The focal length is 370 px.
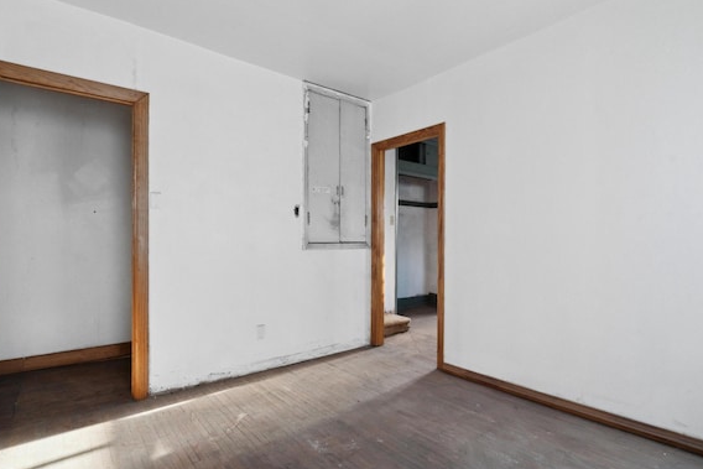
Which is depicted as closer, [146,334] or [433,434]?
[433,434]

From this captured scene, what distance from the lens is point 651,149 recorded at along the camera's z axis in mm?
2437

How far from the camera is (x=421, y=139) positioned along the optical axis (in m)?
3.96

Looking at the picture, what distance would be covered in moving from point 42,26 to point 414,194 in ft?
17.4

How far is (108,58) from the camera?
2.73m

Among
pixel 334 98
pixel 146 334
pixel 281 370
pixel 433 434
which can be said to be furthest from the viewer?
pixel 334 98

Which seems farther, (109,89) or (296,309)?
(296,309)

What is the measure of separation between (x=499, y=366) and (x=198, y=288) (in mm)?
2619

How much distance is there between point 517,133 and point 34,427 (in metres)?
4.09

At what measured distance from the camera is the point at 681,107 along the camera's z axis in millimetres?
2341

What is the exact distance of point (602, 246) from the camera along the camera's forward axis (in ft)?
8.65

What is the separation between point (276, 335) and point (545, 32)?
3.42m

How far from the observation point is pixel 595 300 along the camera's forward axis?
8.71ft

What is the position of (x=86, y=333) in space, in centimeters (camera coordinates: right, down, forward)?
(-271, 101, 368)

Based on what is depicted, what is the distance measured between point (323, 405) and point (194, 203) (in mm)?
1926

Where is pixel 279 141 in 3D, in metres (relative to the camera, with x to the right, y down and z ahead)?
(-0.72, -0.91, 3.66)

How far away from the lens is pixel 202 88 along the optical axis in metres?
3.16

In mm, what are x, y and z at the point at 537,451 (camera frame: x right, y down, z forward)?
(1090, 1274, 2215)

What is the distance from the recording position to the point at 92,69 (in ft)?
8.75

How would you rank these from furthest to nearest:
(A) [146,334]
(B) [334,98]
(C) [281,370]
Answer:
1. (B) [334,98]
2. (C) [281,370]
3. (A) [146,334]

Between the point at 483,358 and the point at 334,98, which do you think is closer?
the point at 483,358

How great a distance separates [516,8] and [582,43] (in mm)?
543

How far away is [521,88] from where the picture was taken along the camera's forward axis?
10.1 ft
